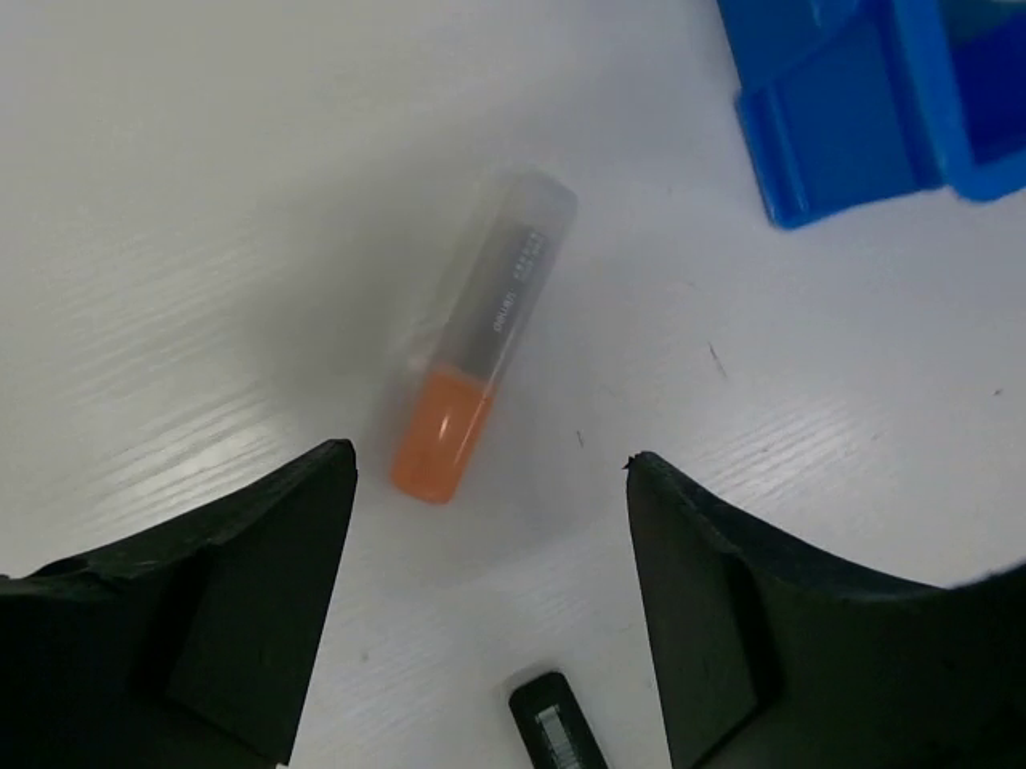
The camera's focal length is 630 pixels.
Q: Can I get the width of the orange highlighter? Measure in cm. Reply in plain English.
A: I'd say 2.5 cm.
Q: Depth estimate for the orange highlighter, please. Measure in cm. Reply in plain English.
A: The orange highlighter sits about 22.8 cm away.
Q: What is the true length of the orange highlighter, not its size in pixels? Measure in cm. Reply in plain English.
A: Roughly 12.3 cm.
